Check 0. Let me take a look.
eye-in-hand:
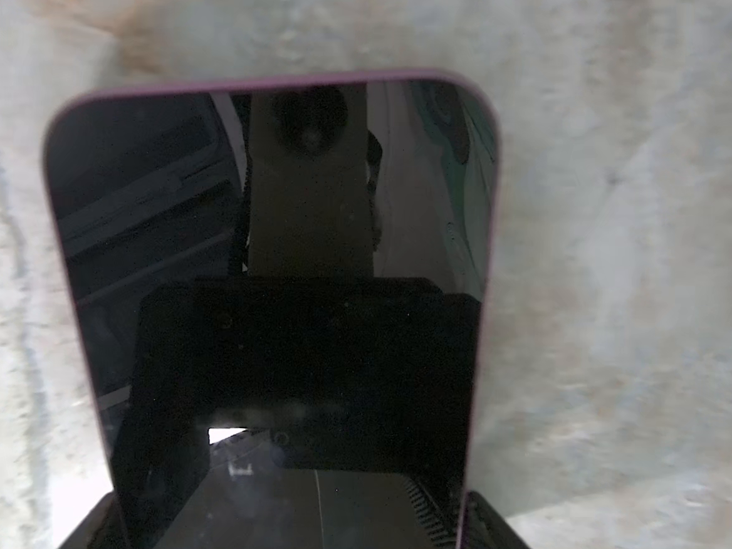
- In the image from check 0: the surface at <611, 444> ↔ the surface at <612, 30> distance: 74 millimeters
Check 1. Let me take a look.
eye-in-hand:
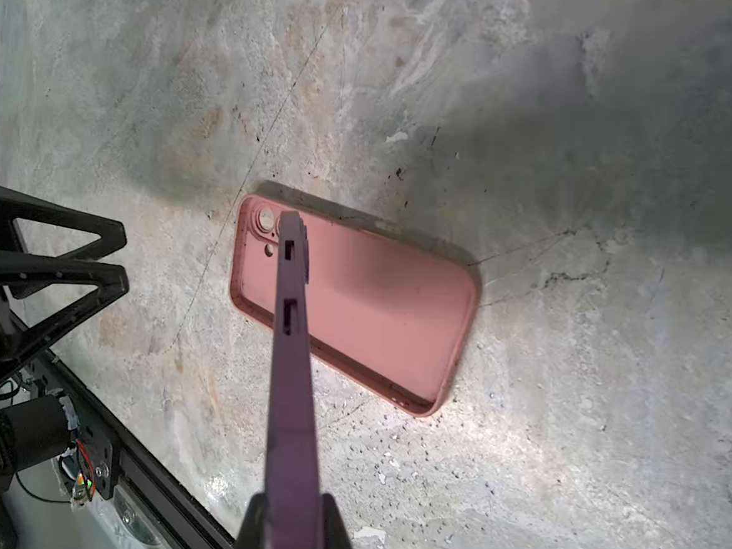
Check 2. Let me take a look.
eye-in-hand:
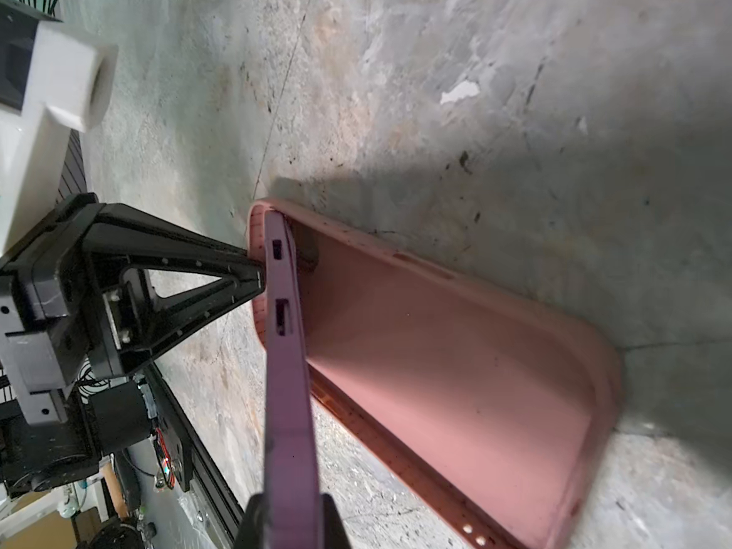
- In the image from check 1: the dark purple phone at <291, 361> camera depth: 85 millimeters
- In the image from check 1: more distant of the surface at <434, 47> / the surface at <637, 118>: the surface at <434, 47>
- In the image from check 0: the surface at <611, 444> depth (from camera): 99 millimeters
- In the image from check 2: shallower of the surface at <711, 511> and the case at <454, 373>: the surface at <711, 511>
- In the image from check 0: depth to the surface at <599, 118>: 79 millimeters
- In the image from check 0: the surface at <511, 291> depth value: 87 millimeters
